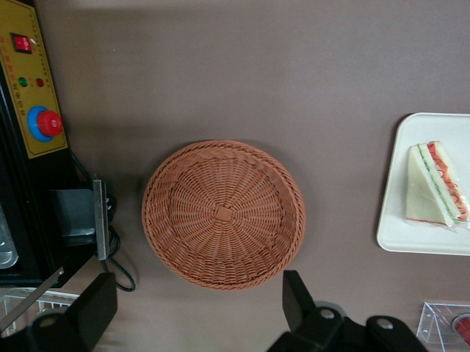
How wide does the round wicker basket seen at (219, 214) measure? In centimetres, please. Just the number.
28.8
